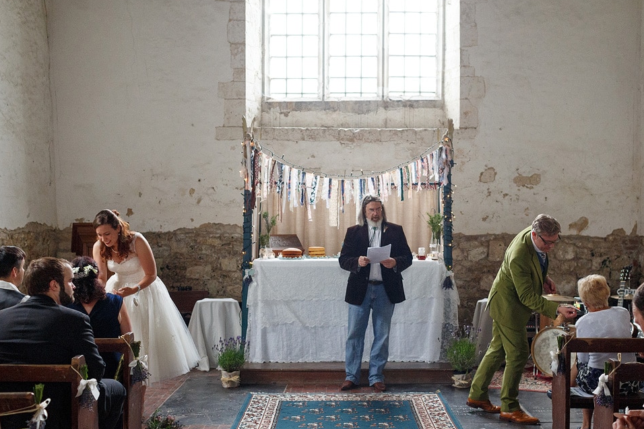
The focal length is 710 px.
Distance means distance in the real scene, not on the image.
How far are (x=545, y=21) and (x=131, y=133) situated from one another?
5.32 meters

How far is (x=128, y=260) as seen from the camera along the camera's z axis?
6.23 m

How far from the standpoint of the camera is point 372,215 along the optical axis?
6544 mm

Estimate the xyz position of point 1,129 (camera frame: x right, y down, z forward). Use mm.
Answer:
(-3374, -894, 7568)

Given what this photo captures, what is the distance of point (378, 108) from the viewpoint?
9.51 meters

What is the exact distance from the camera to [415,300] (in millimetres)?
7253

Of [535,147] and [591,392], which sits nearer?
[591,392]

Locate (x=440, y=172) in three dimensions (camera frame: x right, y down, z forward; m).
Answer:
(1.25, -0.45, 7.40)

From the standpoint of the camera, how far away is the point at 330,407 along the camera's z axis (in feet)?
19.0

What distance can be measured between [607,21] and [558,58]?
74 cm

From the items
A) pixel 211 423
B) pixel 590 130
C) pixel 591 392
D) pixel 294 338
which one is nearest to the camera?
pixel 591 392

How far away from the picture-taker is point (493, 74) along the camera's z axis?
8729mm

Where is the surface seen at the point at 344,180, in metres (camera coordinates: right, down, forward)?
(0.25, -0.38, 7.73)

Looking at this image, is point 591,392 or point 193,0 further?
point 193,0

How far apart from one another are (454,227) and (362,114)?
6.60 ft

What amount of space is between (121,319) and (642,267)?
643 cm

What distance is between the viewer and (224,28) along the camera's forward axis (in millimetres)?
8816

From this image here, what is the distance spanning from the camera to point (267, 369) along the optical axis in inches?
266

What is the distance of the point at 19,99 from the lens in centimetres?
800

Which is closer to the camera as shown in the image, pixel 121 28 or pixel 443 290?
pixel 443 290

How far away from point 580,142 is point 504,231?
1.45m

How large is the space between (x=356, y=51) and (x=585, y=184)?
3504 millimetres

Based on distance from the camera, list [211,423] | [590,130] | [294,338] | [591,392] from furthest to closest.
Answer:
[590,130]
[294,338]
[211,423]
[591,392]
